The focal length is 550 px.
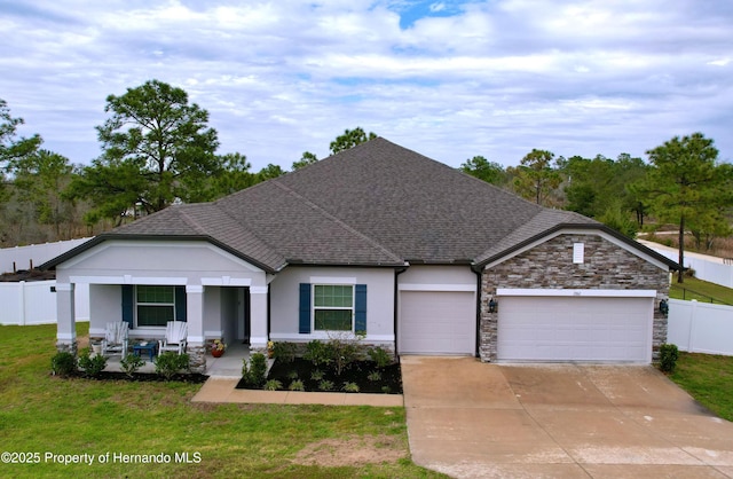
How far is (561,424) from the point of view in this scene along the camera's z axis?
36.6 ft

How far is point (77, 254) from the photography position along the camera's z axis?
44.9ft

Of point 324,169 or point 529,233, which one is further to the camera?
point 324,169

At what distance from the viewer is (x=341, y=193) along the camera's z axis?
62.5 ft

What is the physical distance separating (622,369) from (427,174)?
29.9ft

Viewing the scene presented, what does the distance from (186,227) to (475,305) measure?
27.6ft

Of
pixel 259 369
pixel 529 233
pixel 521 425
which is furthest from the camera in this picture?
pixel 529 233

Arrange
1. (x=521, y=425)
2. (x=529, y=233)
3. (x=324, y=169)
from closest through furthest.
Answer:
(x=521, y=425) → (x=529, y=233) → (x=324, y=169)

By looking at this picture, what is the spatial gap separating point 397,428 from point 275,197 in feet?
33.7

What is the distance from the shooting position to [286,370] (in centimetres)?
1437

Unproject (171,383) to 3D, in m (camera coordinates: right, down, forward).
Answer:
(-4.65, 3.42, 13.01)

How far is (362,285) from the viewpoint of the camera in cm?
1557

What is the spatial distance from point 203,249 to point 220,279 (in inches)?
33.9

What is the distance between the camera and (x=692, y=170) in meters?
30.7

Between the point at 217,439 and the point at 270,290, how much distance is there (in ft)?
20.5

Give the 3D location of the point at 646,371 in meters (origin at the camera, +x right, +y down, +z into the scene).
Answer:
(7.60, 3.59, 14.82)

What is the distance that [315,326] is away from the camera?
51.6 ft

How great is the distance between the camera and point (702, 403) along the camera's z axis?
12.7 metres

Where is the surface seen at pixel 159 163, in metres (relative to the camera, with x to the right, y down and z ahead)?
(-11.90, -4.38, 31.44)

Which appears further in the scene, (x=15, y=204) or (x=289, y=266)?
(x=15, y=204)

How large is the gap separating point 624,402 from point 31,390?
13.6 metres

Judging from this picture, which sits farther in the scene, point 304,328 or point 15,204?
point 15,204

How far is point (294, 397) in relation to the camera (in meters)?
12.5
